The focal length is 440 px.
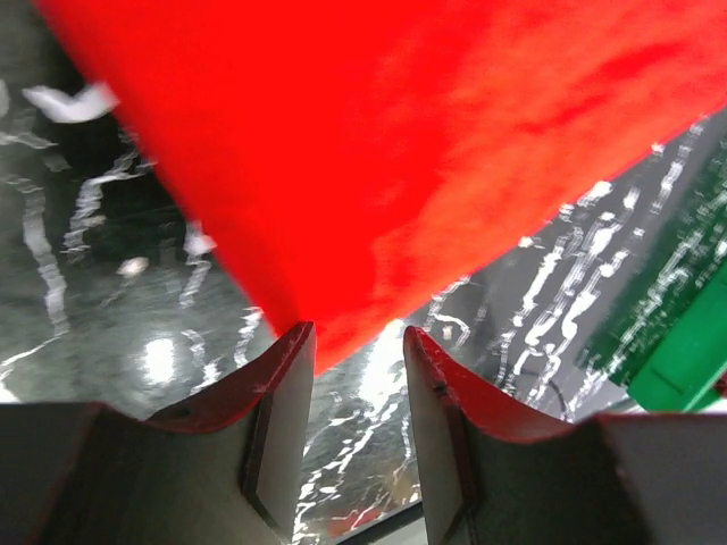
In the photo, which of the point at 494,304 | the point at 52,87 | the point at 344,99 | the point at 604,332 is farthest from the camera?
the point at 604,332

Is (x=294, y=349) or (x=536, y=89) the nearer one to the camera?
(x=294, y=349)

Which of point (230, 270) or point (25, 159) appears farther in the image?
point (230, 270)

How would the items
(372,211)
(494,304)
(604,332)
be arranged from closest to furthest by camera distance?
(372,211) < (494,304) < (604,332)

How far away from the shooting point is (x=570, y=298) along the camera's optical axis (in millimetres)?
309

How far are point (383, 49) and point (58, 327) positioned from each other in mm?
125

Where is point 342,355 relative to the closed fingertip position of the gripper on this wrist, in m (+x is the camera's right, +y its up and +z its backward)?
(-0.007, -0.012, -0.027)

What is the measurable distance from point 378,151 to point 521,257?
13.7 cm

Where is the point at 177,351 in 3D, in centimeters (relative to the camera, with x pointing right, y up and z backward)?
(-6.8, -2.7, -15.9)

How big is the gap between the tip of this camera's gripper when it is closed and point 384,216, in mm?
41

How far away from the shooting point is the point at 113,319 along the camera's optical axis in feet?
0.455

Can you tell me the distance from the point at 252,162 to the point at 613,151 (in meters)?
0.157

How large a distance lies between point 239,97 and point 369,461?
248 millimetres

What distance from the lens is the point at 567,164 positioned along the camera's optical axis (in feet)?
0.595

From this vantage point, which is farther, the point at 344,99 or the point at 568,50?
the point at 568,50

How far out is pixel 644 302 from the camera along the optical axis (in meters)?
0.399

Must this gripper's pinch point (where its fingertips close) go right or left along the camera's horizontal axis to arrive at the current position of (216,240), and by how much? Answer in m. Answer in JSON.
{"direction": "left", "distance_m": 0.043}

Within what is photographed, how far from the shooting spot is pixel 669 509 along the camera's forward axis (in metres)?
0.030

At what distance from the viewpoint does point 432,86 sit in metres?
0.136

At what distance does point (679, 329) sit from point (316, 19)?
53.4 centimetres

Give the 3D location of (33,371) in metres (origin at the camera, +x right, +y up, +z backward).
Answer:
(-0.102, -0.029, -0.135)

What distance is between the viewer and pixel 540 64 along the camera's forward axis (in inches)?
6.02

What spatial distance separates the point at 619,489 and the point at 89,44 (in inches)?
4.70

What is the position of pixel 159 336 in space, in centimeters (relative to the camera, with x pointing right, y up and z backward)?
(-7.1, -2.1, -15.1)

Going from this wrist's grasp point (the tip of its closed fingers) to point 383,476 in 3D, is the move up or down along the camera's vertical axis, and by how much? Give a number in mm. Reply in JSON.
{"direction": "down", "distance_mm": 124}

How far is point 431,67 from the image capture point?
13.2 centimetres

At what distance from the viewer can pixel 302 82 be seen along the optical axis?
0.116 metres
